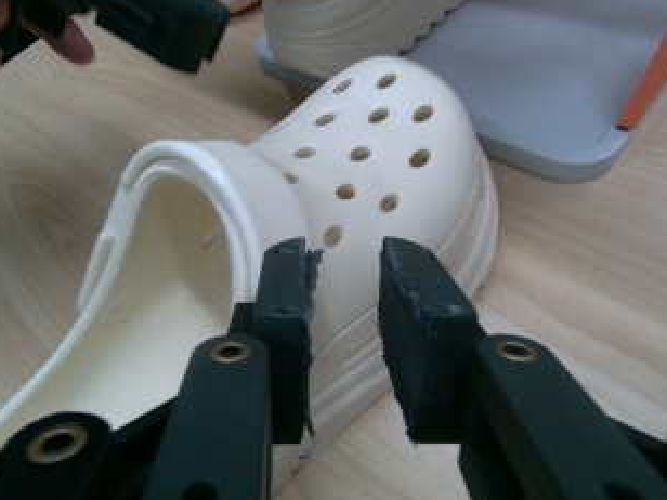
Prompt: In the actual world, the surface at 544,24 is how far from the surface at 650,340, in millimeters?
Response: approx 194 mm

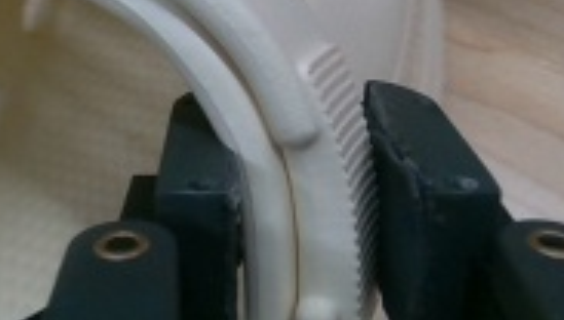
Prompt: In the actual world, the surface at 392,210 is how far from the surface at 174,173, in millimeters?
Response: approx 28 mm

